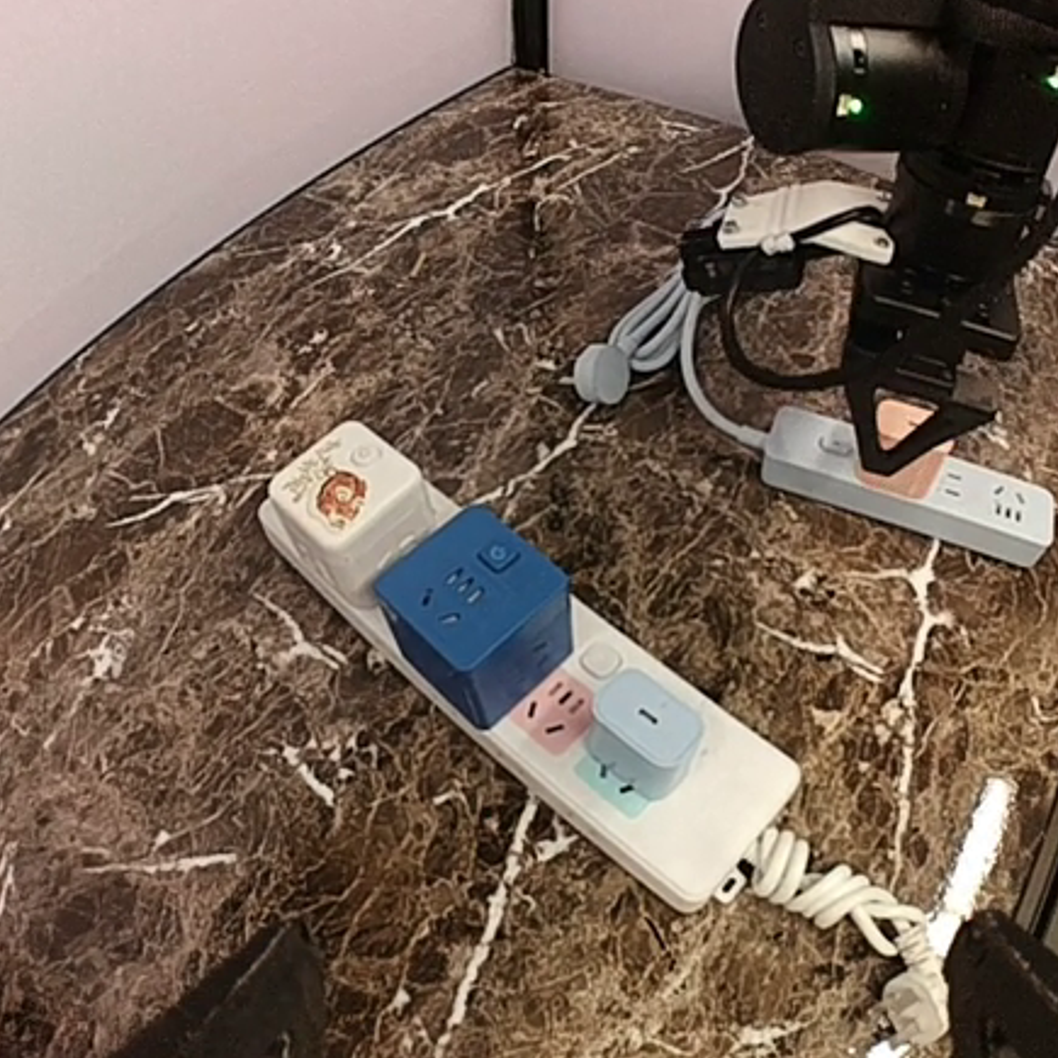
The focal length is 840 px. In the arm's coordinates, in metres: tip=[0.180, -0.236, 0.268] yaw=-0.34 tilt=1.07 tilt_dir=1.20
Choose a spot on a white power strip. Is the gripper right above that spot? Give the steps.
White power strip: at (708, 833)
Going straight down, the gripper lands at: (608, 1045)
Error right in the picture ~ 0.040 m
Error up in the picture ~ 0.086 m
Picture right, in the arm's axes = (cos(yaw), sin(yaw)) = (cos(-0.34), sin(-0.34)) = (0.943, -0.333)
Picture up, in the arm's axes = (-sin(yaw), cos(yaw)) = (0.333, 0.943)
Move = error right * picture right + error up * picture up = 0.040 * (0.943, -0.333) + 0.086 * (0.333, 0.943) = (0.066, 0.068) m
Target = tip + move = (0.180, -0.236) + (0.066, 0.068) = (0.246, -0.168) m
Distance to move = sqrt(0.066**2 + 0.068**2) = 0.095 m
Lined up (within 0.02 m)? 0.095 >= 0.02, so no
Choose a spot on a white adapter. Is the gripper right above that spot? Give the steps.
White adapter: at (336, 499)
Going straight down, the gripper lands at: (608, 1045)
Error right in the picture ~ -0.122 m
Error up in the picture ~ 0.209 m
Picture right, in the arm's axes = (cos(yaw), sin(yaw)) = (cos(-0.34), sin(-0.34)) = (0.943, -0.333)
Picture up, in the arm's axes = (-sin(yaw), cos(yaw)) = (0.333, 0.943)
Move = error right * picture right + error up * picture up = -0.122 * (0.943, -0.333) + 0.209 * (0.333, 0.943) = (-0.045, 0.238) m
Target = tip + move = (0.180, -0.236) + (-0.045, 0.238) = (0.135, 0.002) m
Distance to move = sqrt((-0.045)**2 + 0.238**2) = 0.242 m
Lined up (within 0.02 m)? 0.242 >= 0.02, so no
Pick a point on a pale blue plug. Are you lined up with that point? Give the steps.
Pale blue plug: at (648, 728)
Going straight down, the gripper lands at: (608, 1045)
Error right in the picture ~ 0.013 m
Error up in the picture ~ 0.115 m
Picture right, in the arm's axes = (cos(yaw), sin(yaw)) = (cos(-0.34), sin(-0.34)) = (0.943, -0.333)
Picture up, in the arm's axes = (-sin(yaw), cos(yaw)) = (0.333, 0.943)
Move = error right * picture right + error up * picture up = 0.013 * (0.943, -0.333) + 0.115 * (0.333, 0.943) = (0.051, 0.104) m
Target = tip + move = (0.180, -0.236) + (0.051, 0.104) = (0.231, -0.132) m
Distance to move = sqrt(0.051**2 + 0.104**2) = 0.116 m
Lined up (within 0.02 m)? 0.116 >= 0.02, so no
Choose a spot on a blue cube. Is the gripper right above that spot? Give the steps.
Blue cube: at (480, 604)
Going straight down, the gripper lands at: (608, 1045)
Error right in the picture ~ -0.052 m
Error up in the picture ~ 0.159 m
Picture right, in the arm's axes = (cos(yaw), sin(yaw)) = (cos(-0.34), sin(-0.34)) = (0.943, -0.333)
Picture up, in the arm's axes = (-sin(yaw), cos(yaw)) = (0.333, 0.943)
Move = error right * picture right + error up * picture up = -0.052 * (0.943, -0.333) + 0.159 * (0.333, 0.943) = (0.004, 0.167) m
Target = tip + move = (0.180, -0.236) + (0.004, 0.167) = (0.184, -0.069) m
Distance to move = sqrt(0.004**2 + 0.167**2) = 0.167 m
Lined up (within 0.02 m)? 0.167 >= 0.02, so no
